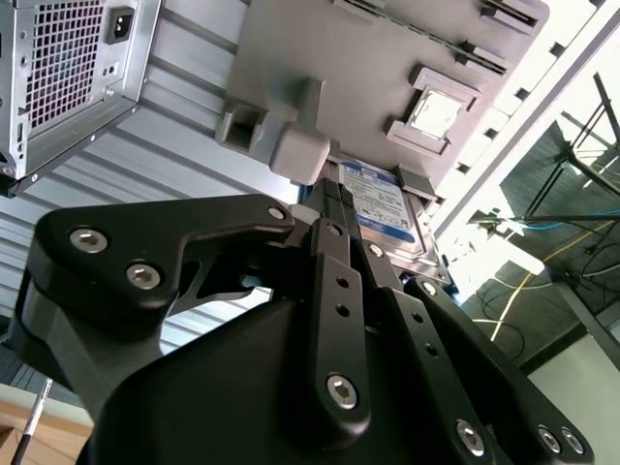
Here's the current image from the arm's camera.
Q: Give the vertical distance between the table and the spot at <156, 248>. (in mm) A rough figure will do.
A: Its height is 284mm.
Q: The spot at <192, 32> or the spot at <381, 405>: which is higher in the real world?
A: The spot at <381, 405> is higher.
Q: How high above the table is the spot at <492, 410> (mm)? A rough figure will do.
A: Its height is 291mm.
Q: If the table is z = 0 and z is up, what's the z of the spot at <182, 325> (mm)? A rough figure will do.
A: Its height is 0mm.
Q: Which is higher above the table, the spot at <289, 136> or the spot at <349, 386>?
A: It's the spot at <349, 386>.
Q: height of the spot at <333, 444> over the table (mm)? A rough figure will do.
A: It's 314mm up.
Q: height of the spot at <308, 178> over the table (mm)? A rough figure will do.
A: It's 140mm up.
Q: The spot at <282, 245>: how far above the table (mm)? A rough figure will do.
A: Its height is 253mm.
